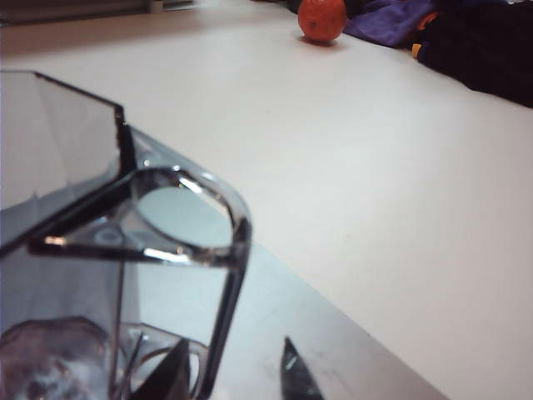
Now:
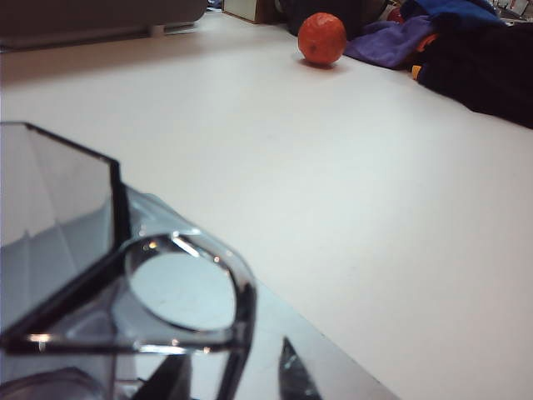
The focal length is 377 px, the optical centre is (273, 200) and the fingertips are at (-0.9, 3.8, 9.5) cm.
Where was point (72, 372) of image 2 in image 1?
[80, 320]
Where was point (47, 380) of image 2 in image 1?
[58, 326]
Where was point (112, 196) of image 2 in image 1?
[117, 134]
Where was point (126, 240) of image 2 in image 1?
[132, 170]
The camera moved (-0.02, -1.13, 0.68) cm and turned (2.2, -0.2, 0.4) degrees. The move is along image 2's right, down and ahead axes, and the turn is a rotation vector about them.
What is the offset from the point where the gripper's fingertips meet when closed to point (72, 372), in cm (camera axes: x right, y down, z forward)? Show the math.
Same point in image 1: (80, 320)
Lens distortion: small
Without the rotation = (80, 320) rotated by (-2.2, 0.2, -0.4) degrees = (80, 337)
Disparity in y = 337 - 372 = -35 px
Pixels from centre = 337 - 200 = 137 px
Depth = (focal length × move down - pixels from centre × move ahead) / disparity = (377 × (-1.13) - 137 × 0.68) / (-35) = (-426.01 - 93.16) / (-35) = -519.17 / (-35) = 14.8 cm
Right of the camera = (x - centre x) × depth / focal length = (72 - 273) × 14.8 / 377 = -7.9 cm
Down from the camera = (y - centre y) × depth / focal length = (372 - 200) × 14.8 / 377 = 6.8 cm
Offset = (right, down, depth) - fingertips = (-7.9, 6.8, 14.8) - (-0.9, 3.8, 9.5) = (-7.0, 3.0, 5.3) cm
Is that point where the fingertips would close? no
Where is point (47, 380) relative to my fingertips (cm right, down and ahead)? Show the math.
Same point in image 1: (58, 326)
Lens distortion: small
Without the rotation = (58, 326) rotated by (-2.2, 0.2, -0.4) degrees = (58, 344)
Disparity in y = 344 - 380 = -36 px
Pixels from centre = 344 - 200 = 144 px
Depth = (focal length × move down - pixels from centre × move ahead) / disparity = (377 × (-1.13) - 144 × 0.68) / (-36) = (-426.01 - 97.92) / (-36) = -523.93 / (-36) = 14.6 cm
Right of the camera = (x - centre x) × depth / focal length = (47 - 273) × 14.6 / 377 = -8.8 cm
Down from the camera = (y - centre y) × depth / focal length = (380 - 200) × 14.6 / 377 = 7.0 cm
Offset = (right, down, depth) - fingertips = (-8.8, 7.0, 14.6) - (-0.9, 3.8, 9.5) = (-7.9, 3.2, 5.1) cm
Is that point where the fingertips would close? no
